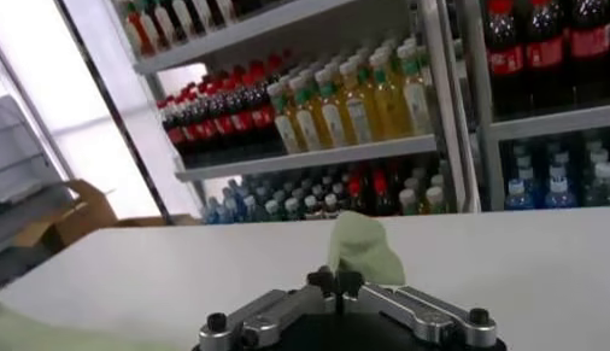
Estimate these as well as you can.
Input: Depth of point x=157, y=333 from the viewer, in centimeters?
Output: 43.1cm, roughly.
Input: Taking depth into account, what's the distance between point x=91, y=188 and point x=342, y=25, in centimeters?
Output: Somewhere around 220.7cm.
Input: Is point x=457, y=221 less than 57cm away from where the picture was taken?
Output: Yes
